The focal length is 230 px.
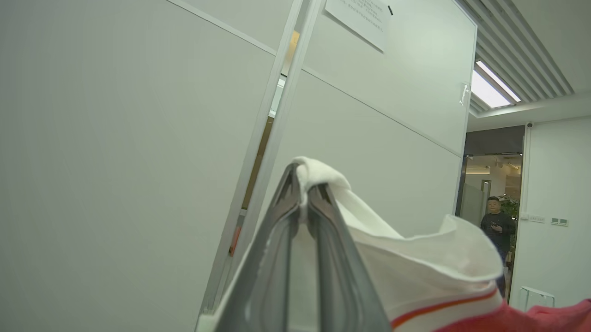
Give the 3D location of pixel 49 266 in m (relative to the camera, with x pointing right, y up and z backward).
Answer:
(-0.529, -0.232, -0.449)

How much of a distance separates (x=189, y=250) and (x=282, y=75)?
0.59 metres

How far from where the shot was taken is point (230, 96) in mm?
654

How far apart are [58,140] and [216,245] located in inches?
17.18

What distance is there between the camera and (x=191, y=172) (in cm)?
59.3

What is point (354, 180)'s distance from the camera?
2.738 ft

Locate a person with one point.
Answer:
(497,230)

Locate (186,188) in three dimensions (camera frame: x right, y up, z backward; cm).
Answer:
(-28.5, -7.7, -58.6)

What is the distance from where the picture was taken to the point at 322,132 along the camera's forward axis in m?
0.79

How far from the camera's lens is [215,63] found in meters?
0.64

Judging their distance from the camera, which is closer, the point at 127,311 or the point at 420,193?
the point at 127,311

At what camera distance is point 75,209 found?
1.563ft

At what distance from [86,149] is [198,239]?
0.34m

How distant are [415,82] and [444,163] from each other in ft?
1.38

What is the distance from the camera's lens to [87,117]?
497 millimetres

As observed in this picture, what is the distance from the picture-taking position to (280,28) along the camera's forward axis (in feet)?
2.45

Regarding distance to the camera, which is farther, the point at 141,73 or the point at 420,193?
the point at 420,193

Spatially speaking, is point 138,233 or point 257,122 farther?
point 257,122
